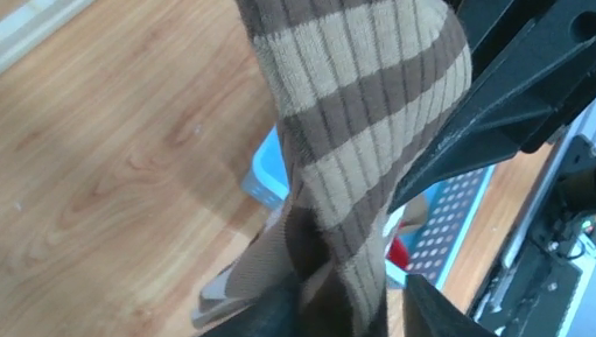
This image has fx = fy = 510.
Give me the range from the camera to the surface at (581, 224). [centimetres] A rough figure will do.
Its depth is about 64 cm.
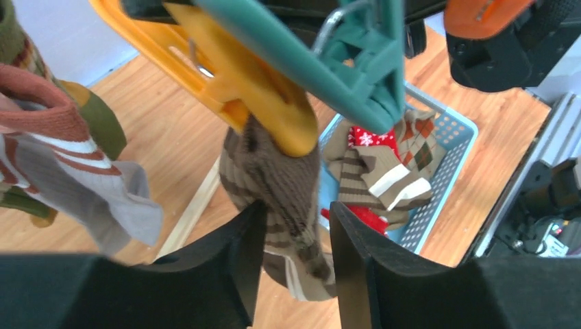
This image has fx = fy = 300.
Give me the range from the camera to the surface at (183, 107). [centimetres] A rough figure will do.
Its depth is about 55 cm.
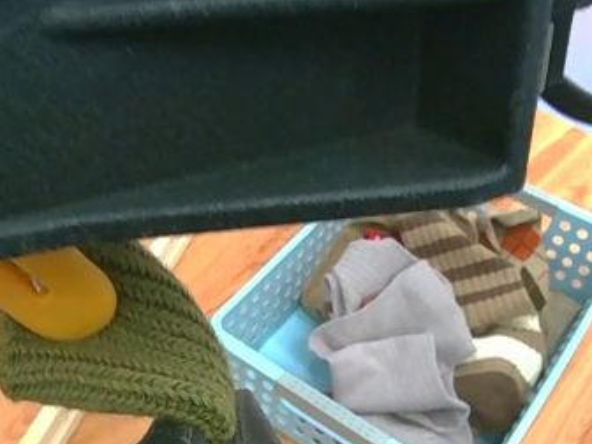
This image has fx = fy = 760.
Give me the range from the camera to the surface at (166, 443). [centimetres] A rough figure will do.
Its depth is about 10 cm.
